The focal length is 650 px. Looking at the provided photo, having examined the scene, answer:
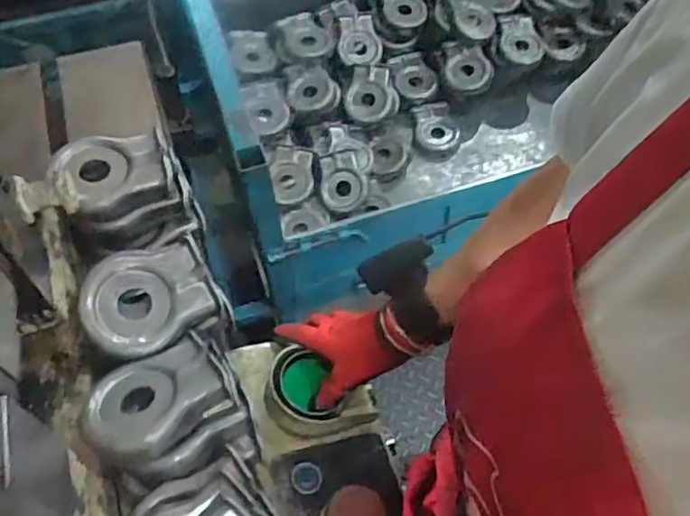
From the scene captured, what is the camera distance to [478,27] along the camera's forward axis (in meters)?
1.230

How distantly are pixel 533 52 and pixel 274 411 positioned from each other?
0.915 metres

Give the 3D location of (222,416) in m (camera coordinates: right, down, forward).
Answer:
(-0.107, 0.139, 0.572)

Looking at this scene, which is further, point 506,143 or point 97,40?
point 97,40

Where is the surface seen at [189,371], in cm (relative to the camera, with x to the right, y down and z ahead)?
(-13.9, 10.1, 58.2)

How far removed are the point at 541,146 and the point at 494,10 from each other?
10.69 inches

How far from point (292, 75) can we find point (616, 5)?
629 mm

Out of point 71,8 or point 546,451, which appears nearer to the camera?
point 546,451

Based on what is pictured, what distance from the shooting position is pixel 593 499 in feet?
0.837

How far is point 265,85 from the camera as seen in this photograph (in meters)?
1.242

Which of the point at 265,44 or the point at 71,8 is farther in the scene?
the point at 71,8

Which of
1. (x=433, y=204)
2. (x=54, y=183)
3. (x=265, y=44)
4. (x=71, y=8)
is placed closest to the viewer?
(x=54, y=183)

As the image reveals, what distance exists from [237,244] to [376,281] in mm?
1480

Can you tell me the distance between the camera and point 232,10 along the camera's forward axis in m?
1.374

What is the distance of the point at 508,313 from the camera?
1.047ft

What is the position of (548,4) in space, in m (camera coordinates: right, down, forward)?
(0.384, -0.479, 1.226)

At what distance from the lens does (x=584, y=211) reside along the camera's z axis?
0.281m

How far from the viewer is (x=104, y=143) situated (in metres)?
0.683

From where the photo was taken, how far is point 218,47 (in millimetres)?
1110

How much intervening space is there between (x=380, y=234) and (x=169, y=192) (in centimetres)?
43.8

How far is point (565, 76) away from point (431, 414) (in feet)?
2.508

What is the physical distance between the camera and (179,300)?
629 mm

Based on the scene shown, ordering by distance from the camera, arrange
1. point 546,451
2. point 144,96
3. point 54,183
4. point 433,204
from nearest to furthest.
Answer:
1. point 546,451
2. point 54,183
3. point 144,96
4. point 433,204
